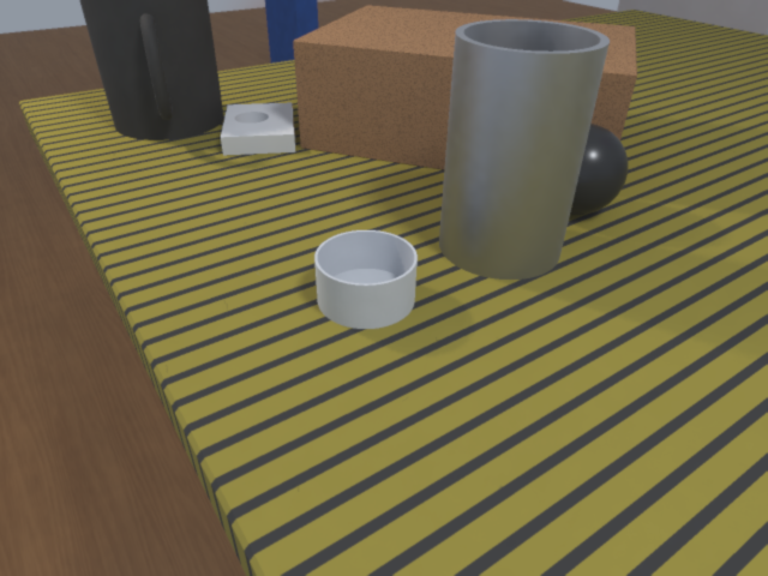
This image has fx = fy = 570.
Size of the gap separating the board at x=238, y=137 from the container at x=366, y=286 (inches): 7.1
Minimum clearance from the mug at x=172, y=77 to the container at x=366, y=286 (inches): 8.6
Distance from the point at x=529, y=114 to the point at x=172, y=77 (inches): 12.4
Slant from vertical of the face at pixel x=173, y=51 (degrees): 0
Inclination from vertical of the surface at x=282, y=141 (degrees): 1
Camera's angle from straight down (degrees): 54
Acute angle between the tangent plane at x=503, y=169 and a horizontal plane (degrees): 90
